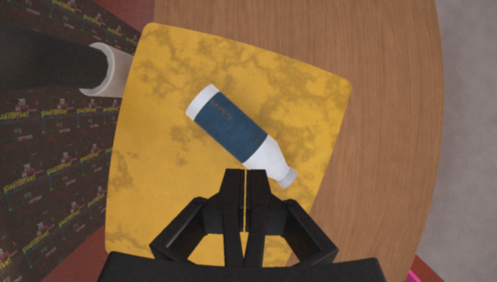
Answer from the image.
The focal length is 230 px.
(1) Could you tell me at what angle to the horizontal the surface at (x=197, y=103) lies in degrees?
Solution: 4
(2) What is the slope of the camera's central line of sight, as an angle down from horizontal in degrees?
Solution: 82
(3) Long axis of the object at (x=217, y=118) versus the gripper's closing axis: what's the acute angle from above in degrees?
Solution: 40
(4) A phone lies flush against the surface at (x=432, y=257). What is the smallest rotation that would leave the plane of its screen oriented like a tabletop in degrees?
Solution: 90
